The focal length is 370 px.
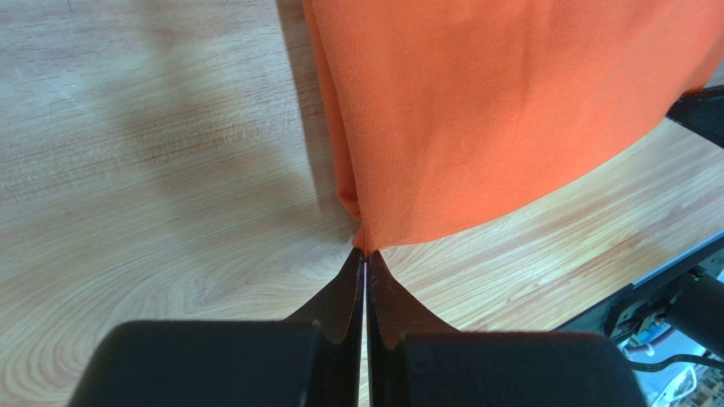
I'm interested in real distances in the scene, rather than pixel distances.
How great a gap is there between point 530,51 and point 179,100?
0.13 meters

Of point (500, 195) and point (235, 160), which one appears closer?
point (235, 160)

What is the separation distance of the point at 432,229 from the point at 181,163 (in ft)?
0.34

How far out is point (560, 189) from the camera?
207 millimetres

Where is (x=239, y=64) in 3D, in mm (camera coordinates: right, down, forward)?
(-36, -40, 102)

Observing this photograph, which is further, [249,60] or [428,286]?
[428,286]

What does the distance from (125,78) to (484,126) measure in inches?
4.80

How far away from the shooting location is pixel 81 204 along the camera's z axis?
0.333ft

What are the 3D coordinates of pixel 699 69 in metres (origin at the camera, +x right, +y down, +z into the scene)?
(0.186, -0.077, 0.204)

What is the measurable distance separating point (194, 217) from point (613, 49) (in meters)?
0.18

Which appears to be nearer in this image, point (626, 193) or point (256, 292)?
point (256, 292)

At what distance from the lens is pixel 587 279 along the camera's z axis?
0.943 ft

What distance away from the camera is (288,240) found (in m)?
0.14

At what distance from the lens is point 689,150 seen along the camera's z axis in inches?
10.17

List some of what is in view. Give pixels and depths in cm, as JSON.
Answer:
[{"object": "orange t-shirt", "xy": [510, 110], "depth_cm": 14.9}]

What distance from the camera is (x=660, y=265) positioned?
1.152 ft

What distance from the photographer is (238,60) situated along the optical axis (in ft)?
0.33

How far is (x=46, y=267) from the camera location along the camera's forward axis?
10.5cm
